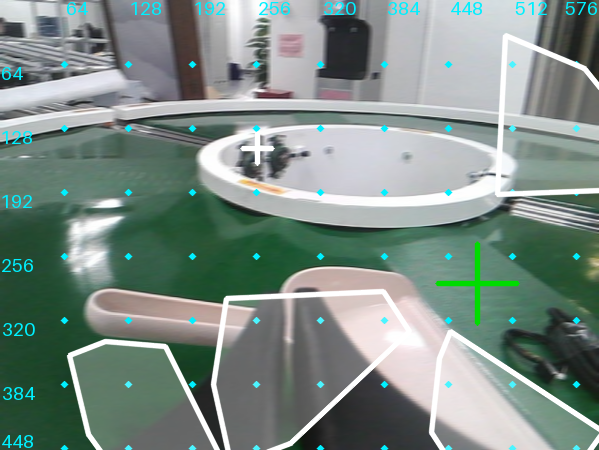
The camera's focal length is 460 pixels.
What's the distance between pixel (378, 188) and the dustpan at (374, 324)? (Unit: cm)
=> Somewhere around 81.1 cm.
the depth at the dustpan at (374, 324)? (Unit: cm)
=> Maybe 42.4 cm.
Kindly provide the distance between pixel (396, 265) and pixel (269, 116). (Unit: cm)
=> It comes to 113.5 cm.
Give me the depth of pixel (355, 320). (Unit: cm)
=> Roughly 42.7 cm.
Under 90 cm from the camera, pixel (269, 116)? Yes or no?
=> no
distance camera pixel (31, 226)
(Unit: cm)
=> It's roughly 61.1 cm from the lens.
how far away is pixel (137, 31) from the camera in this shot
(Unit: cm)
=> Estimated at 208.0 cm.
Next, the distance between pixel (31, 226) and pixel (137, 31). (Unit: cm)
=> Straight line: 170.5 cm.
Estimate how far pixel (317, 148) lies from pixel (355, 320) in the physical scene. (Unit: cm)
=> The distance is about 80.6 cm.
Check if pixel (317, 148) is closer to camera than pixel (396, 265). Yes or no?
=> no
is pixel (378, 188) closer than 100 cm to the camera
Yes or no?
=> no
